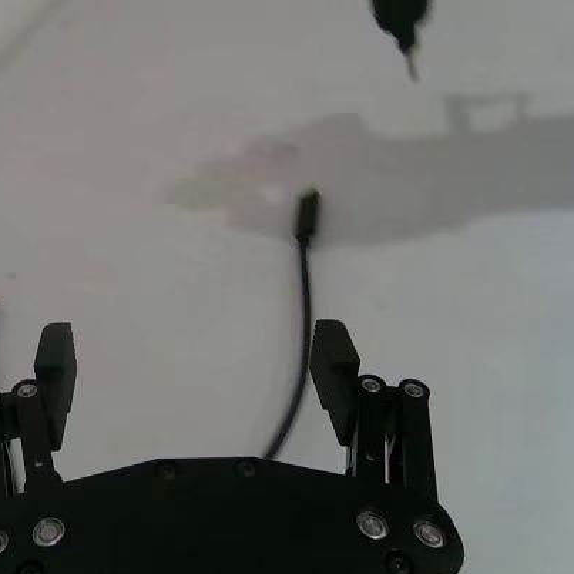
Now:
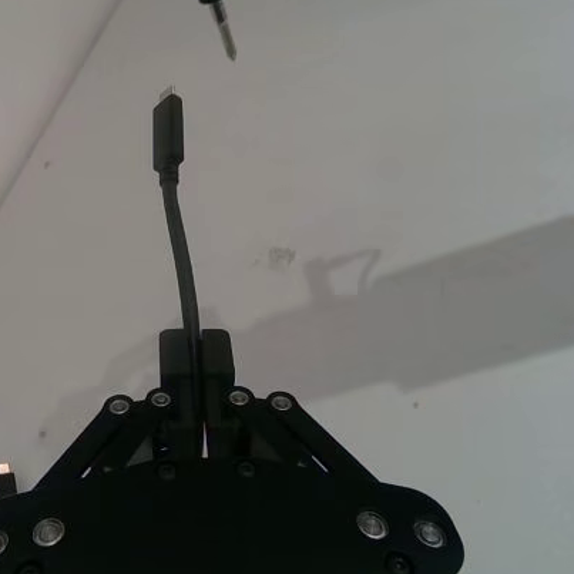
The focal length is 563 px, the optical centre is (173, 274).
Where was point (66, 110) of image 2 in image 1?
[160, 13]
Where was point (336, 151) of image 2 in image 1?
[417, 115]
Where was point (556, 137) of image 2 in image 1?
out of view
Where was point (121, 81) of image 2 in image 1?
[221, 0]
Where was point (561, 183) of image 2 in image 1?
out of view
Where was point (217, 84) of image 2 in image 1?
[316, 26]
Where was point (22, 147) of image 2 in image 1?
[108, 37]
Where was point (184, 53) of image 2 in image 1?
out of view
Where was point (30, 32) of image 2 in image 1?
out of view
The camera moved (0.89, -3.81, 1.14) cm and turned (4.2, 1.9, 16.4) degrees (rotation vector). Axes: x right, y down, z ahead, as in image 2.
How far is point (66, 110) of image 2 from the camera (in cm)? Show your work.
In image 1: (160, 13)
Lens distortion: small
Corrected for the turn = (160, 13) rotated by (-4.2, -1.9, -16.4) degrees = (77, 77)
Shift in y = 77 - 110 = -33 px
Pixels from centre = 77 - 274 = -197 px
Depth = (focal length * move down - pixels from centre * move ahead) / shift = (563 * (-3.81) - (-197) * 1.14) / (-33) = (-2145.03 - (-224.58)) / (-33) = -1920.45 / (-33) = 58.2 cm
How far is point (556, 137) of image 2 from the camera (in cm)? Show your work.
In image 1: out of view, so can't triangulate
Estimated depth ≈ 34.0 cm
